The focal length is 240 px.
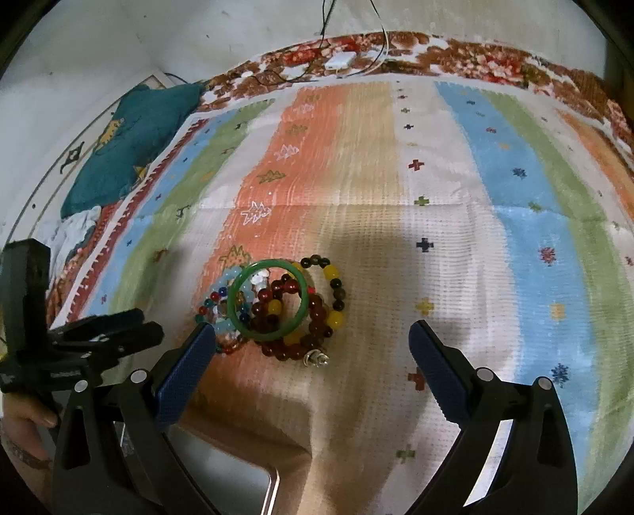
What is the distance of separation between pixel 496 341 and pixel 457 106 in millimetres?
408

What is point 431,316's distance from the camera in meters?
0.172

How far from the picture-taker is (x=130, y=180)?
46.3 cm

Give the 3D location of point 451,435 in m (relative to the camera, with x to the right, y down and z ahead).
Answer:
(0.092, 0.119, 0.114)

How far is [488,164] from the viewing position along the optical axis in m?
0.234

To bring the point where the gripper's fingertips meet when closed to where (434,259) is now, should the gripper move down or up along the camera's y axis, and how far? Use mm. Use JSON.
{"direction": "up", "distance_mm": 37}

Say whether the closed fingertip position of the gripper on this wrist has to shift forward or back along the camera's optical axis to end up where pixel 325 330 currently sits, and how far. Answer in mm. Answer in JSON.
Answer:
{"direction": "forward", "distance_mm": 58}

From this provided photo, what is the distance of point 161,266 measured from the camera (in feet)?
0.931

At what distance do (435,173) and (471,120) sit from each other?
18.1 cm

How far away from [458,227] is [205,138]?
0.558m

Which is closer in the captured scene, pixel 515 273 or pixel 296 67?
pixel 515 273

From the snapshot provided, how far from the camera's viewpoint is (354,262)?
21.7cm

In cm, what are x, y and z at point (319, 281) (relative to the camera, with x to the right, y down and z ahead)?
(0.4, 1.9, 21.6)

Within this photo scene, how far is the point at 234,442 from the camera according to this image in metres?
0.112

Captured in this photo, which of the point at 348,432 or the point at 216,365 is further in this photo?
the point at 216,365

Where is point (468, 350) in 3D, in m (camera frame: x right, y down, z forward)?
(0.115, 0.068, 0.147)

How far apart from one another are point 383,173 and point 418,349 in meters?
0.227

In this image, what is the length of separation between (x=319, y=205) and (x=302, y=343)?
0.496 ft

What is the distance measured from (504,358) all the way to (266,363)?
19.1 centimetres

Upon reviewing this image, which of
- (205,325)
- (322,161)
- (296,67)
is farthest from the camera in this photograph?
(296,67)

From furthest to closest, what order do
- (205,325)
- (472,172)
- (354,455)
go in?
(472,172) > (354,455) > (205,325)

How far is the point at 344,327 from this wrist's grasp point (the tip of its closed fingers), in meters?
0.064

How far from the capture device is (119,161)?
1.522 ft

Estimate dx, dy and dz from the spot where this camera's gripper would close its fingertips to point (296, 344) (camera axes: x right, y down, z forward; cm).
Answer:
(-1.6, 3.0, 5.6)

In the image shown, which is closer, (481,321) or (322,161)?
(481,321)

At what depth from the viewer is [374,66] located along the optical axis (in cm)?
48.7

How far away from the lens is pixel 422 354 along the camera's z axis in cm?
9.2
